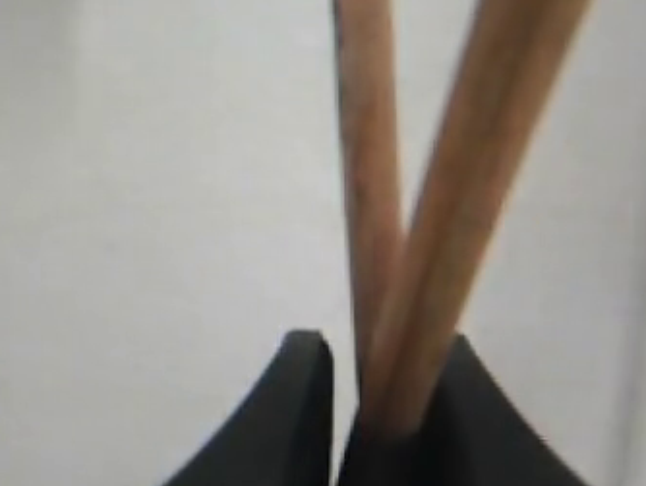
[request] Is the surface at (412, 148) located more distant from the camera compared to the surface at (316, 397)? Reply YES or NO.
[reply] YES.
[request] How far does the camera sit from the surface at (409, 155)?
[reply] 25.4 cm.
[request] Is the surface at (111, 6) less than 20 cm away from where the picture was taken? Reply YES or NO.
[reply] NO.
